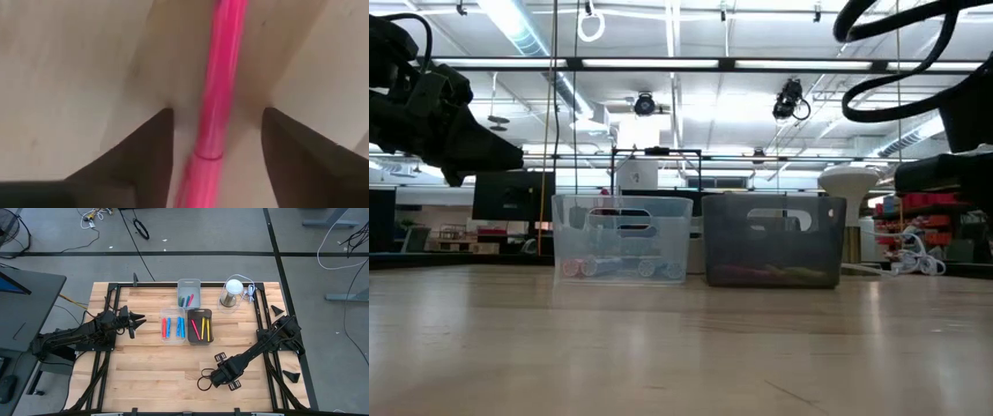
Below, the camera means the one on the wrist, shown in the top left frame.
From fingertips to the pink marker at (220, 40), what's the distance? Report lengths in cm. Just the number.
3.2

